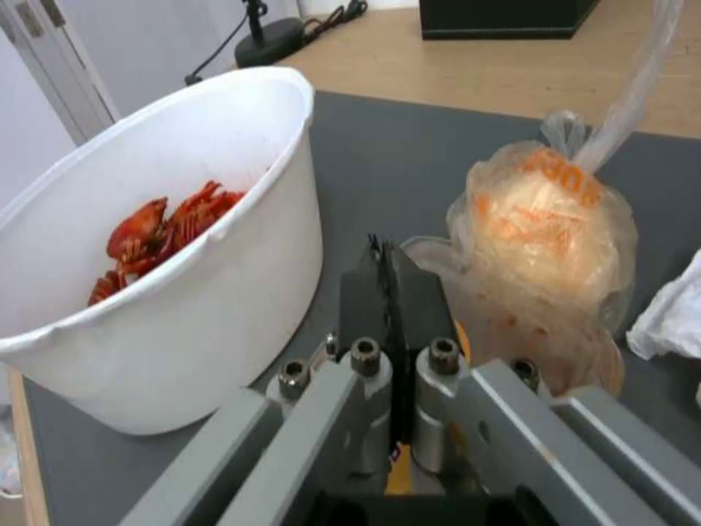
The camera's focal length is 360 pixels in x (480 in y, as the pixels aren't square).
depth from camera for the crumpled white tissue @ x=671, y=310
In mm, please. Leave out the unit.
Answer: 161
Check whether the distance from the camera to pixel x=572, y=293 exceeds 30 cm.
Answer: No
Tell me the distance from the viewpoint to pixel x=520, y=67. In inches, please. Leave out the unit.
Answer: 15.8
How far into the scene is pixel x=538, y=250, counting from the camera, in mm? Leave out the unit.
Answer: 169
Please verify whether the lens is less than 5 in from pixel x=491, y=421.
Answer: Yes
